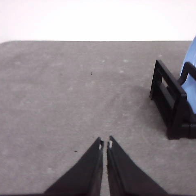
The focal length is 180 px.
Estimate depth: point (135,72).
A. 130 centimetres
B. 79 centimetres
C. 215 centimetres
D. 47 centimetres
Answer: D.
What's the camera depth reading for point (105,104)?
A. 36 centimetres
B. 272 centimetres
C. 138 centimetres
D. 70 centimetres
Answer: A.
Is it the case that point (181,29) lies farther from the camera than point (129,110)?
A. Yes
B. No
Answer: A.
